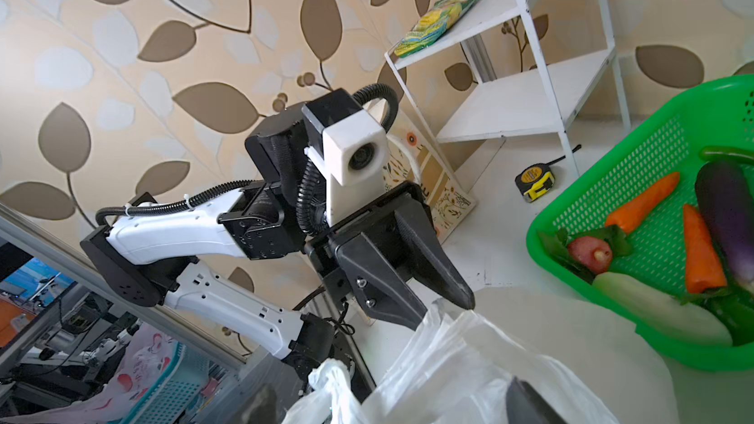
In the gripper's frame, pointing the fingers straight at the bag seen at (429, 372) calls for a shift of 18 mm to the right and 30 mm down.
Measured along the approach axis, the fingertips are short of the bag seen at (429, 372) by 33 mm.
